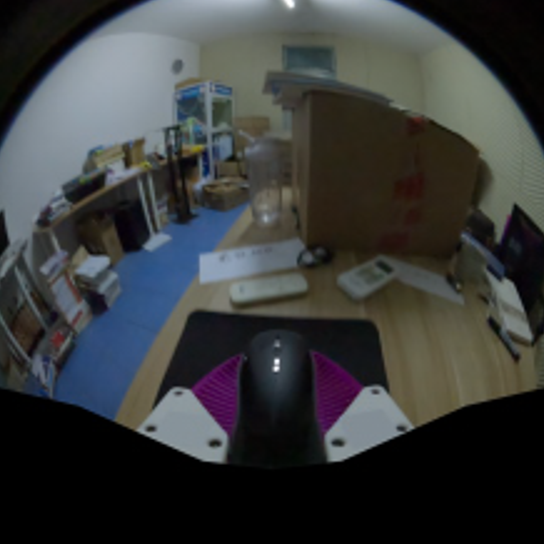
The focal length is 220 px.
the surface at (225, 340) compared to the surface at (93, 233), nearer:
the surface at (225, 340)
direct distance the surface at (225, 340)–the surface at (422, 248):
451 mm
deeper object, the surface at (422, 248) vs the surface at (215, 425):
the surface at (422, 248)
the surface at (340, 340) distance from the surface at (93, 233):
2151 mm
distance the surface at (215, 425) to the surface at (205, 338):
202 mm
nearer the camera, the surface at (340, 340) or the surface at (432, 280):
the surface at (340, 340)
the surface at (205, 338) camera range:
260 mm
